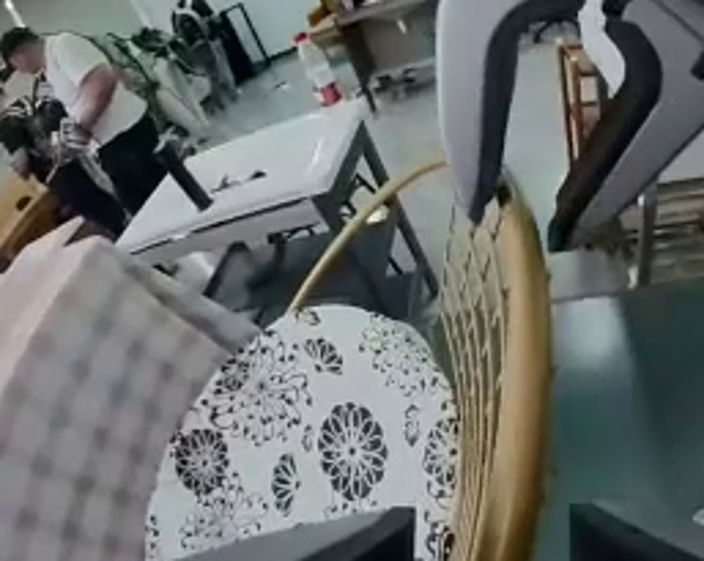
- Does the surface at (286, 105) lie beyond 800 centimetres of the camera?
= No.
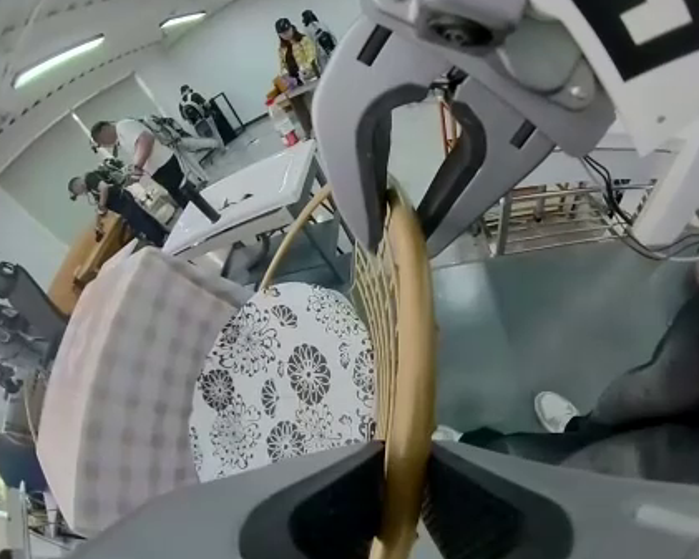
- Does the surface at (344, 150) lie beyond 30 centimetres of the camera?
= No.
